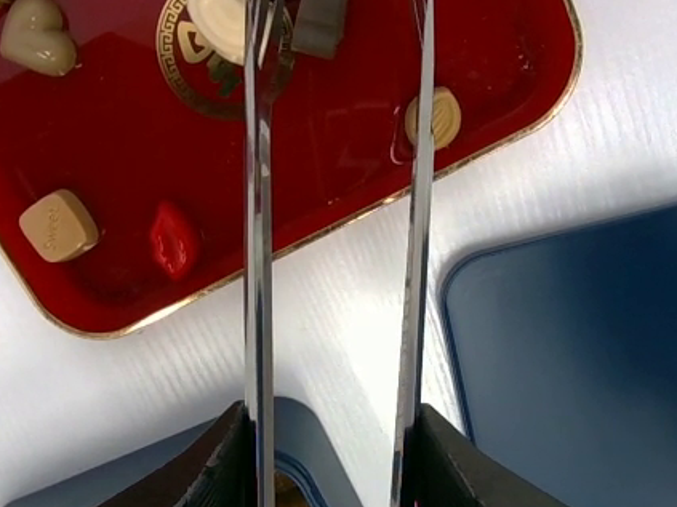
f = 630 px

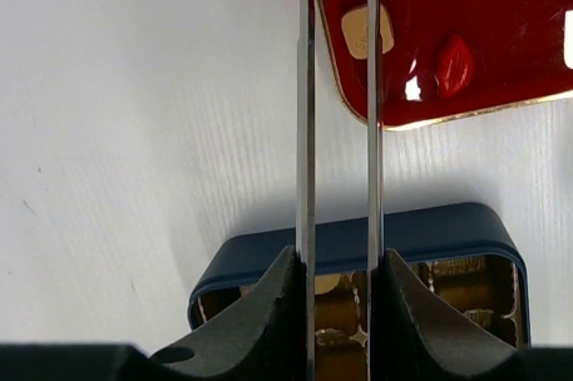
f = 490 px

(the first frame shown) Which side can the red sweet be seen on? Left.
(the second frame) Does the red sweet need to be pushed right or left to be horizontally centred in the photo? Left.
